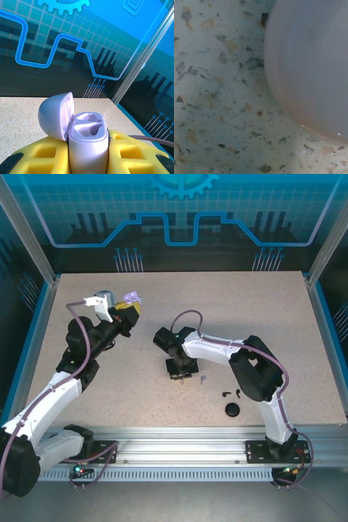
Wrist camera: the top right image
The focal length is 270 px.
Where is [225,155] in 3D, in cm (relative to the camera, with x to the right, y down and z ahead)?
(-1.1, 2.2, 8.5)

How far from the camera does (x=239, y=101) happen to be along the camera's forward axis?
0.258 feet

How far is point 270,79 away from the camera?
6.5 centimetres

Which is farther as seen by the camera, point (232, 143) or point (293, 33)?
point (232, 143)

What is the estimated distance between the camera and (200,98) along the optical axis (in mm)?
77

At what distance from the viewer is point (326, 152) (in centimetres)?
8.9

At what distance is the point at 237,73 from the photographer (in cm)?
7.6

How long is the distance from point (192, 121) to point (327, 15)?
4.8 cm

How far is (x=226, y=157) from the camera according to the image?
0.085m

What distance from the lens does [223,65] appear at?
0.243 ft

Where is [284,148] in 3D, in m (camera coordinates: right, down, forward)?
(0.007, 0.020, 0.087)

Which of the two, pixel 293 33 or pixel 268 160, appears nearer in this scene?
pixel 293 33

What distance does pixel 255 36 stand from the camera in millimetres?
72

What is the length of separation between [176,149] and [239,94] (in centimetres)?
2.8

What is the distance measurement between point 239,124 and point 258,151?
0.46 inches

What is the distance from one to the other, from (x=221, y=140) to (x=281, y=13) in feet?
0.142

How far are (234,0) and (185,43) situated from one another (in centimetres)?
1.7

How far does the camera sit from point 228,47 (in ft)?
0.238

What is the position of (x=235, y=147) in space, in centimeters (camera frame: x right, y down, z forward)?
(-0.8, 1.9, 8.4)

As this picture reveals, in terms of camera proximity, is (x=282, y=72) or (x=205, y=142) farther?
(x=205, y=142)

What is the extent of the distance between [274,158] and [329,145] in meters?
0.018
